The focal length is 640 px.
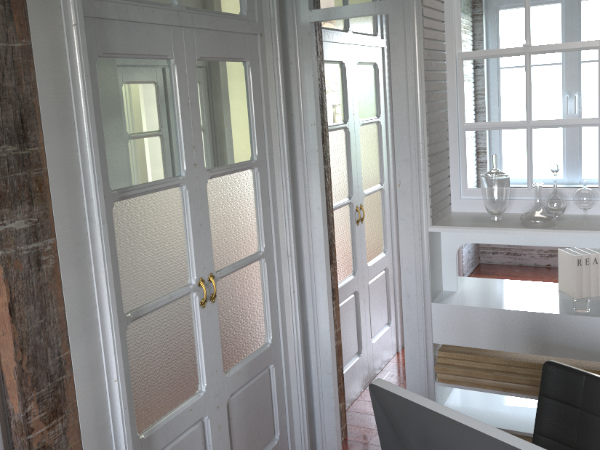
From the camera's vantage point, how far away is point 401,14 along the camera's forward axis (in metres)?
2.66

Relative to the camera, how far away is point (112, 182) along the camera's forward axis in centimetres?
209

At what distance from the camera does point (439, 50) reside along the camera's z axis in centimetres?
287

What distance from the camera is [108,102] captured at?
206 centimetres

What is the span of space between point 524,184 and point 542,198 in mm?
101

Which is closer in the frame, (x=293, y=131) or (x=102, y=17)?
(x=102, y=17)

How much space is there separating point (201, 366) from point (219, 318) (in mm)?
205

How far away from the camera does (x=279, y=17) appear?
9.27 feet

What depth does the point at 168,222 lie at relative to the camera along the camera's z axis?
7.68 ft

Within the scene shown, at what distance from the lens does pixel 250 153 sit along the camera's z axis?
281 centimetres

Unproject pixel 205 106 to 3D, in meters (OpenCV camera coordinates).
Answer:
(-0.37, -0.46, 2.51)

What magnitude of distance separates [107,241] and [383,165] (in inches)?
100

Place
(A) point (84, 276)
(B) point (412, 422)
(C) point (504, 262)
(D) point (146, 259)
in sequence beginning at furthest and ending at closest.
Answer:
(C) point (504, 262), (D) point (146, 259), (A) point (84, 276), (B) point (412, 422)

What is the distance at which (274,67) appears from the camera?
2840mm

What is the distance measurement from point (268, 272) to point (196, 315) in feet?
1.74

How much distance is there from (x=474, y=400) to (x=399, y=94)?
151 cm

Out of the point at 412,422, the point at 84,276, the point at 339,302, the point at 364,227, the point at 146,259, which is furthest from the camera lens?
the point at 364,227

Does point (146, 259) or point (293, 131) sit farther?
point (293, 131)

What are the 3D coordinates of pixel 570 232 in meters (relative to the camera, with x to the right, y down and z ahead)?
(1.08, 0.03, 2.54)

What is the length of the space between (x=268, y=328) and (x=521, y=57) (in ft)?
5.49

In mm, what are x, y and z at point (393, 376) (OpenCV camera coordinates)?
(600, 964, 4160)

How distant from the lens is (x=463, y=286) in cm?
308
